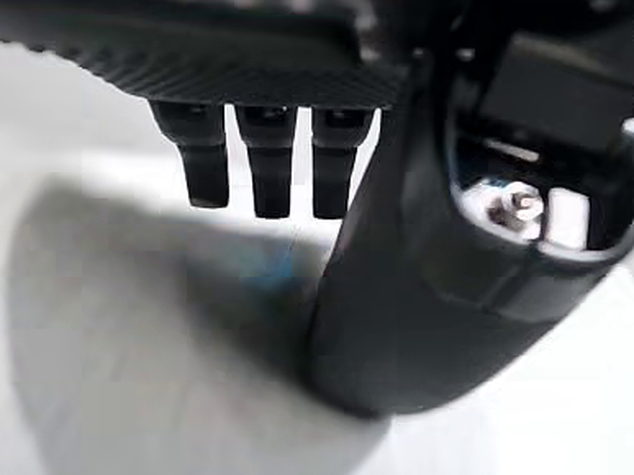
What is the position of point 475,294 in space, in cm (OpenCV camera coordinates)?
(2.1, 0.7, 6.5)

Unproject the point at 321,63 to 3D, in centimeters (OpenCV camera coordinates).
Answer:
(0.1, -2.3, 6.8)

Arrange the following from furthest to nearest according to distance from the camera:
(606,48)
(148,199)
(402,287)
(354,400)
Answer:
(148,199)
(354,400)
(402,287)
(606,48)

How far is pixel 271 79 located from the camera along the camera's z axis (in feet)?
0.247

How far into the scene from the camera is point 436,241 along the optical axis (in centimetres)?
6.3

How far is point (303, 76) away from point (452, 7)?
0.079 feet

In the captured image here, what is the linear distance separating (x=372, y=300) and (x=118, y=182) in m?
0.113

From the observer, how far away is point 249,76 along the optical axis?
0.074 m

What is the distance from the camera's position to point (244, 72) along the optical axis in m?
0.073

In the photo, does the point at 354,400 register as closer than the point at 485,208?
No

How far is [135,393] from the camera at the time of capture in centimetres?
11.8

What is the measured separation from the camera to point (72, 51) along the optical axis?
0.220 ft

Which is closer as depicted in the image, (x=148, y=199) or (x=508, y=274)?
(x=508, y=274)

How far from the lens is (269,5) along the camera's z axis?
5.7cm

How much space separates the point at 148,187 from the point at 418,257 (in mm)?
126

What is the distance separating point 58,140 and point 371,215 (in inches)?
5.58

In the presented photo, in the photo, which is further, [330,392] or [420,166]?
[330,392]

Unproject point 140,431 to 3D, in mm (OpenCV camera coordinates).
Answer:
(-41, 45, 112)

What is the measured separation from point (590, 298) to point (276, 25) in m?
0.218

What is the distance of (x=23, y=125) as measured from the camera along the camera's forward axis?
0.569ft

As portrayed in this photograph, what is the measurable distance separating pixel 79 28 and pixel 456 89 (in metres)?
0.045

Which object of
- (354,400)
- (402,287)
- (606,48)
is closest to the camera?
(606,48)

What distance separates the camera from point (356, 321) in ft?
0.322
